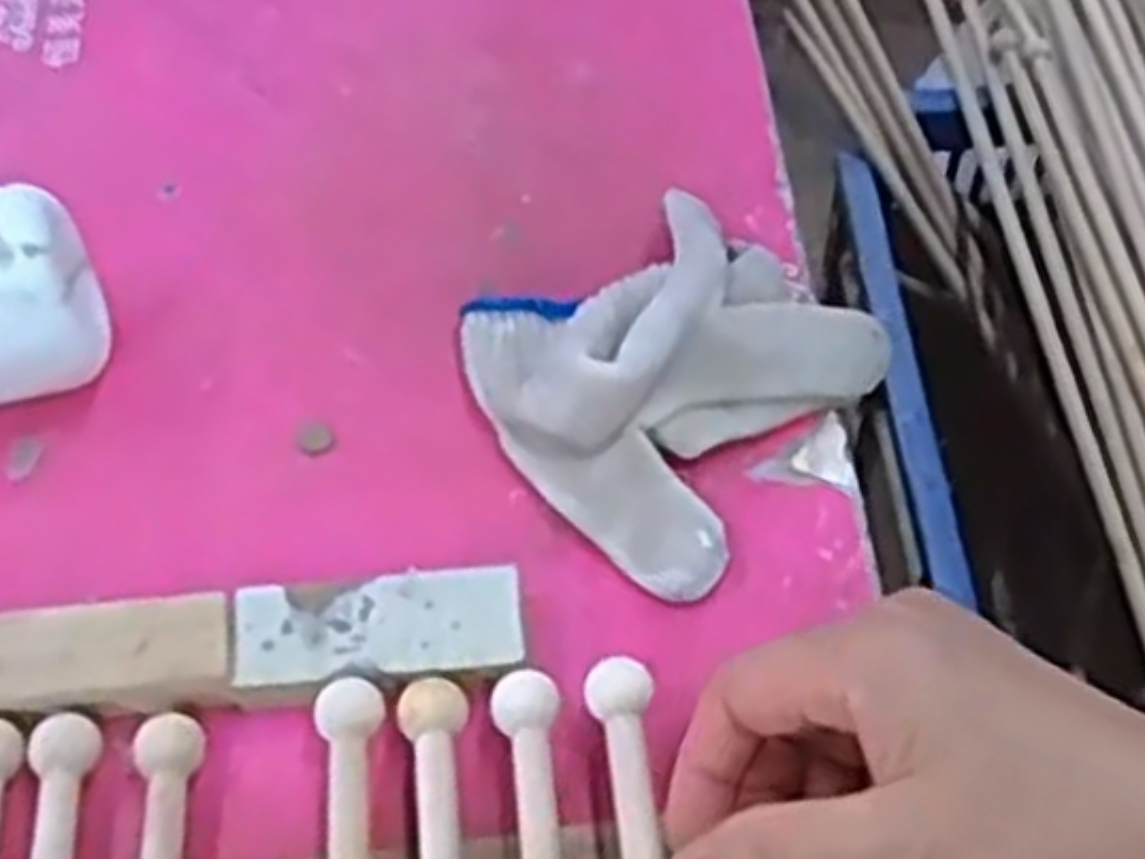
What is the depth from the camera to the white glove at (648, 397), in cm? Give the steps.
Edge pixels: (460, 335), (729, 556)
Actual size parallel to the image plane ≈ 10.8 cm
Apparent size = √((729 − 460)² + (556 − 335)²) = 348 px
Focal length ≈ 1550 px
Depth = focal length × actual size ÷ apparent size = 1550 × 10.8 ÷ 348 = 48.1 cm
